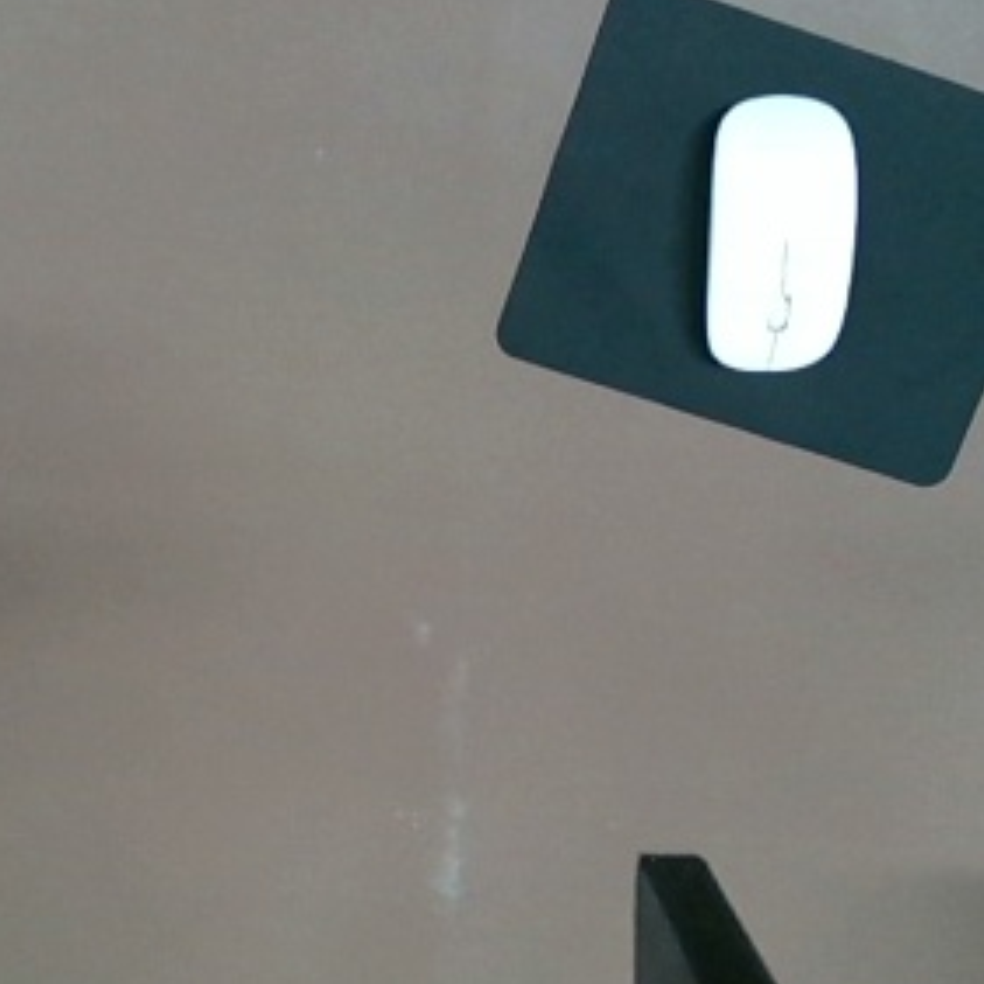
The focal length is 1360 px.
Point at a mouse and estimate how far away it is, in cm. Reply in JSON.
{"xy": [786, 162], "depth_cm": 54.1}
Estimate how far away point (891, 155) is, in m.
0.56
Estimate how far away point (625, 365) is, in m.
0.58
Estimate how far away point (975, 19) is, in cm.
55.0
